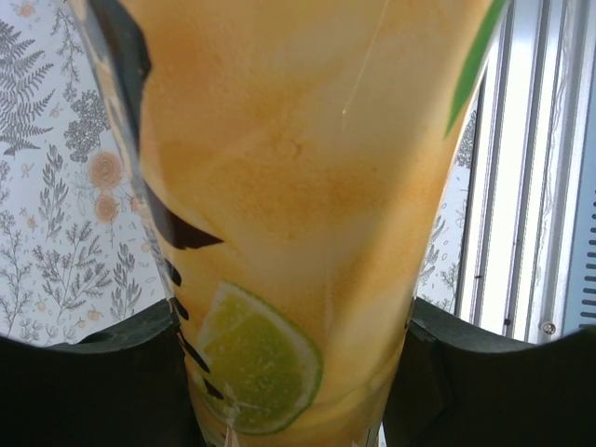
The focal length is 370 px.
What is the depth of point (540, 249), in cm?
33.1
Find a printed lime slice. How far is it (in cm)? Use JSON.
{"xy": [264, 377], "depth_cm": 7.8}
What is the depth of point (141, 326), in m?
0.085
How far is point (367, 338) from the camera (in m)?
0.077
